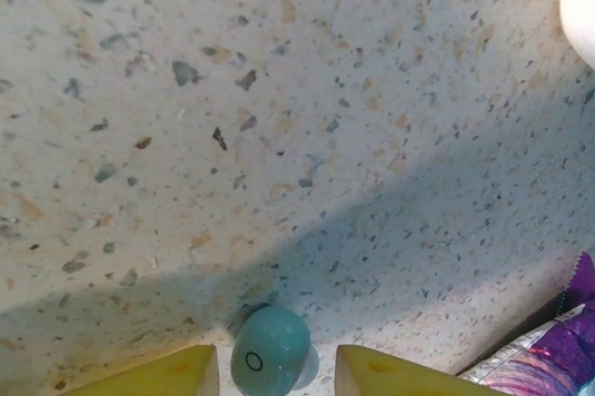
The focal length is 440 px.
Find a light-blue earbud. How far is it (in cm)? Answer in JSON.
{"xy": [269, 353], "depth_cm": 8.7}
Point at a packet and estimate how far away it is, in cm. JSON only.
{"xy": [553, 374], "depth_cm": 15.0}
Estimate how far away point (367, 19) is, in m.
0.07
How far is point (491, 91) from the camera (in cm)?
9.5
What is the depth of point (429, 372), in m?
0.08
